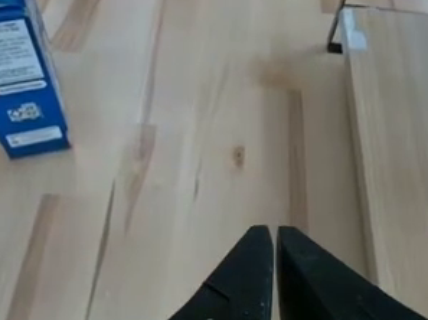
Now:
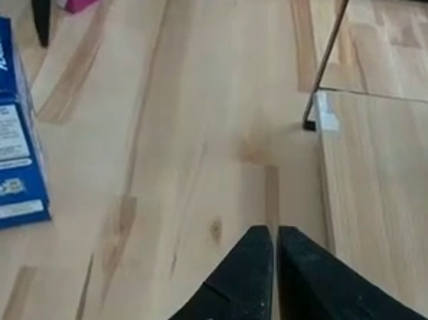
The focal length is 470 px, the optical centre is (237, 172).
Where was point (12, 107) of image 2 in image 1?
[21, 22]
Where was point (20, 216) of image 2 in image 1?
[39, 144]
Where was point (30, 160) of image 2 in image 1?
[45, 83]
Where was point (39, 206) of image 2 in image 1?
[58, 133]
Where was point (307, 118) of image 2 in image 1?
[332, 40]
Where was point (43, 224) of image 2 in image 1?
[63, 152]
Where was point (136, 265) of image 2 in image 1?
[158, 192]
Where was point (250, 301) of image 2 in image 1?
on the gripper
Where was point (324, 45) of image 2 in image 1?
out of view
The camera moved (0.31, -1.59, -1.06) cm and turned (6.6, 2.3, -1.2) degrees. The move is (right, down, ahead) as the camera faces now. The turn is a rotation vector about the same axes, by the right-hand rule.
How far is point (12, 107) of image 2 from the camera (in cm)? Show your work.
In image 1: (21, 22)
Lens distortion: small
With the camera's turn undone = (21, 22) rotated by (-6.6, -2.3, 1.2) degrees = (7, 73)
Parallax in y = 73 - 107 = -34 px
Pixels from centre = 73 - 172 = -99 px
Depth = (focal length × move down - pixels from centre × move ahead) / parallax = (470 × (-1.59) - (-99) × (-1.06)) / (-34) = (-747.3 - 104.94) / (-34) = -852.24 / (-34) = 25.1 cm
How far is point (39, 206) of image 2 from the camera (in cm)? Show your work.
In image 1: (58, 133)
Lens distortion: small
With the camera's turn undone = (58, 133) rotated by (-6.6, -2.3, 1.2) degrees = (37, 183)
Parallax in y = 183 - 206 = -23 px
Pixels from centre = 183 - 172 = 11 px
Depth = (focal length × move down - pixels from centre × move ahead) / parallax = (470 × (-1.59) - 11 × (-1.06)) / (-23) = (-747.3 - (-11.66)) / (-23) = -735.64 / (-23) = 32.0 cm
